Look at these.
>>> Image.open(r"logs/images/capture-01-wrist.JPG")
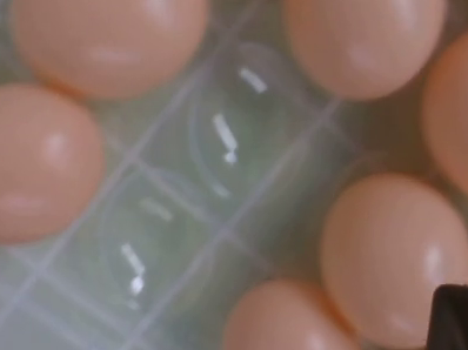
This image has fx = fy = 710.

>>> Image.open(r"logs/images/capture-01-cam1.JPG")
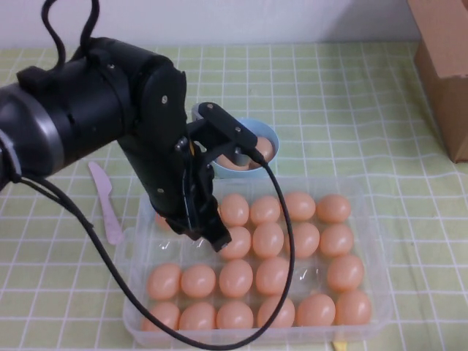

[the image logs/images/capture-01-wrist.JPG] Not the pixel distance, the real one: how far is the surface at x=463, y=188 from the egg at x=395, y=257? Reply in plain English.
The egg at x=395, y=257 lies at a distance from the surface at x=463, y=188 of about 3.0 centimetres.
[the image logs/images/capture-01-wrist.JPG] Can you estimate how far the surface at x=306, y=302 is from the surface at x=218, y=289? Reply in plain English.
The distance of the surface at x=218, y=289 from the surface at x=306, y=302 is about 3.8 centimetres.
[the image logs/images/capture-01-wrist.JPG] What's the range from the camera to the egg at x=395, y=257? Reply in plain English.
The photo places the egg at x=395, y=257 at a depth of 20.0 centimetres.
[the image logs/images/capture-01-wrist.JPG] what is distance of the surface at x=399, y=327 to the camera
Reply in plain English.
The estimated depth of the surface at x=399, y=327 from the camera is 20.0 centimetres.
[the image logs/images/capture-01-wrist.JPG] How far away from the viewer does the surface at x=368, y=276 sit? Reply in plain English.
The photo places the surface at x=368, y=276 at a depth of 20.2 centimetres.
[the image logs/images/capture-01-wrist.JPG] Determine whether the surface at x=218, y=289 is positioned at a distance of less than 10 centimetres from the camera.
no
